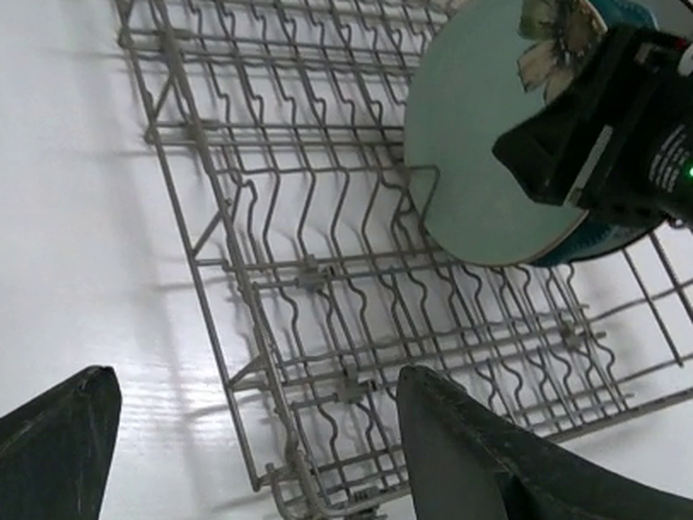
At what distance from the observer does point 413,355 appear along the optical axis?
493 mm

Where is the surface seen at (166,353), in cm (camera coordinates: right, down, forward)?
(-11.1, 5.8, 40.1)

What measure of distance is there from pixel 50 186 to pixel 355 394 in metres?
0.241

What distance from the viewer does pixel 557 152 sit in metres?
0.391

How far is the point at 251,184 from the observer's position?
488 mm

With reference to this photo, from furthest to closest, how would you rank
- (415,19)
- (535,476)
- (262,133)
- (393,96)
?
1. (415,19)
2. (393,96)
3. (262,133)
4. (535,476)

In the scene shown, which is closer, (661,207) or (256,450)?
(661,207)

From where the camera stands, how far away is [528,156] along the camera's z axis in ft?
1.363

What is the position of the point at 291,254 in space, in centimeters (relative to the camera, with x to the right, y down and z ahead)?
(-4.0, -0.3, 47.8)

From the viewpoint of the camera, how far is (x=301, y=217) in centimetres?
49.9

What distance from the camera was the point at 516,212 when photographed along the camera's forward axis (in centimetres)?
48.0

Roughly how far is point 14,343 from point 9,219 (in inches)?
3.15

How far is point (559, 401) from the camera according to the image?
1.780ft

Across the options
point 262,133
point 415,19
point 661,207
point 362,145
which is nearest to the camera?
point 661,207

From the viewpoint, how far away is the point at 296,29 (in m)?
0.585

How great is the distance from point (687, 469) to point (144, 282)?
0.486 m

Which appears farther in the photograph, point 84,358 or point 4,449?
point 84,358

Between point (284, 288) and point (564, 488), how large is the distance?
39.1 centimetres

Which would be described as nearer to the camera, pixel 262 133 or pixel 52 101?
pixel 52 101

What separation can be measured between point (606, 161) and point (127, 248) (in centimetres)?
28.4

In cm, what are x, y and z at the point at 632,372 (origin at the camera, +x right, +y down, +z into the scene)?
(24.9, 10.0, 60.4)

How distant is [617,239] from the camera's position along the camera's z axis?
463mm

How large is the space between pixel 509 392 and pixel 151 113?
1.108 ft
